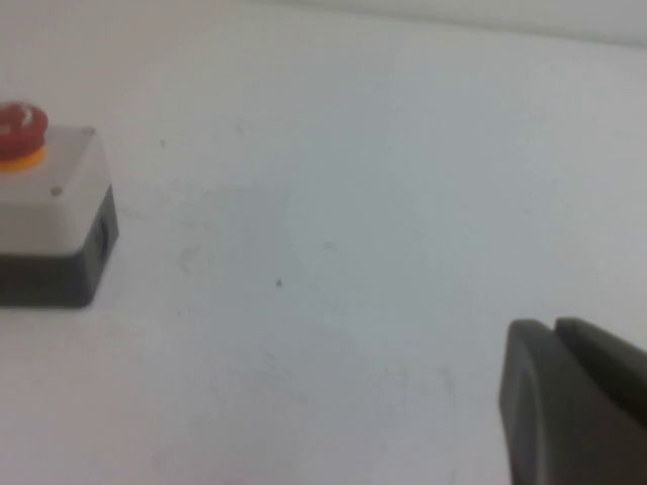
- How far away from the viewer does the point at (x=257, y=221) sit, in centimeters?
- 40.2 centimeters
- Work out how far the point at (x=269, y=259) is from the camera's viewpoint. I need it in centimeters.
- 37.2 centimeters
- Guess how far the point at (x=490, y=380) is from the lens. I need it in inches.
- 12.0 inches
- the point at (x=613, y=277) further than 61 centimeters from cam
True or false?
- false
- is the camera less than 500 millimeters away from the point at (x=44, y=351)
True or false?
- true
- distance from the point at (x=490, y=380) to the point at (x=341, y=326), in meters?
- 0.081 meters
